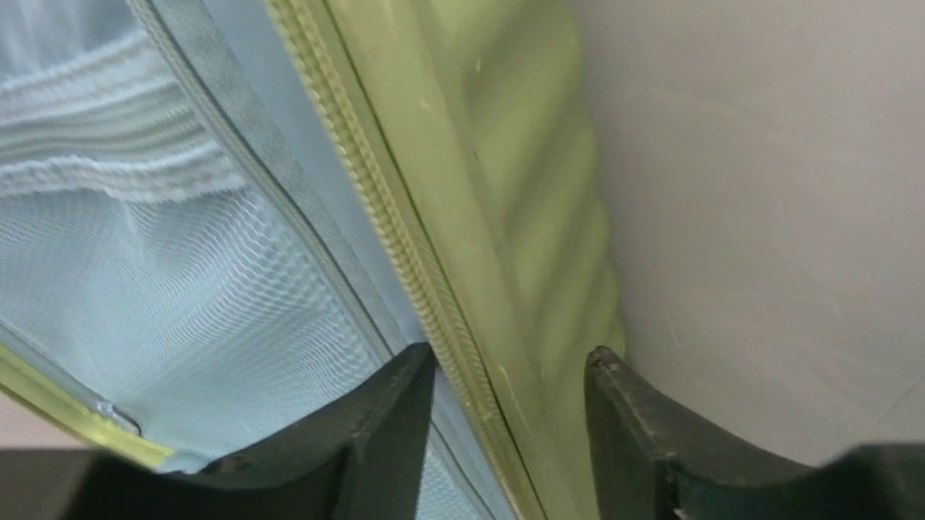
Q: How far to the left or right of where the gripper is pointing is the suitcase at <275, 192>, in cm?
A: Around 5 centimeters left.
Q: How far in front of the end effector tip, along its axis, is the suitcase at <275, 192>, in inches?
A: About 1 inch.
